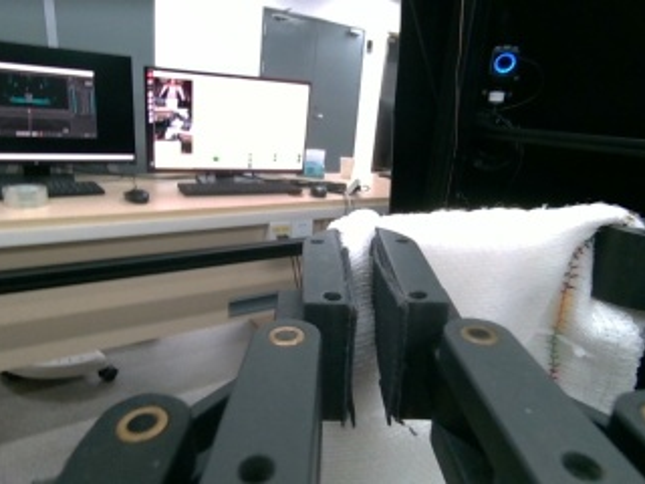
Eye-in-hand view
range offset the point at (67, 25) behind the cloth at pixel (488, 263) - 1.31 metres
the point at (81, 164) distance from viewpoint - 1.38 metres
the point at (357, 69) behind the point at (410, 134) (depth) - 3.34 metres
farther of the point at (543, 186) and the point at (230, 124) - the point at (230, 124)
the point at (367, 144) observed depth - 4.93 metres
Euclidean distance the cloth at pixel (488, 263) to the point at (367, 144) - 4.96 metres
